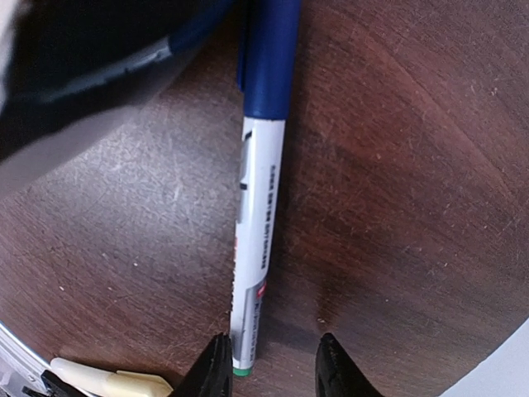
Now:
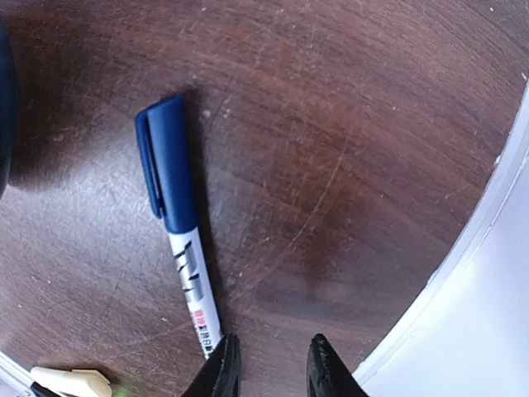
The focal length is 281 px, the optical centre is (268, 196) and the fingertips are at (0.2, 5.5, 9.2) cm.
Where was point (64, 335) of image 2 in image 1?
[127, 332]
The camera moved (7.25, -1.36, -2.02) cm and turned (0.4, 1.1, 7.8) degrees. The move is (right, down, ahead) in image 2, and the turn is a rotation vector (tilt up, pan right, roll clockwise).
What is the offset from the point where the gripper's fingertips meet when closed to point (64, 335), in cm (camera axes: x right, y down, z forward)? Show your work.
In image 1: (127, 332)
Lens distortion: too large to triangulate
Depth ≈ 13.6 cm
Right of the camera ≈ -13.5 cm
Down from the camera ≈ 9.2 cm
Offset = (right, down, depth) - fingertips = (-13.5, 9.2, 13.6) - (0.2, 5.5, 9.2) = (-13.7, 3.7, 4.4) cm
Between the fingers? no
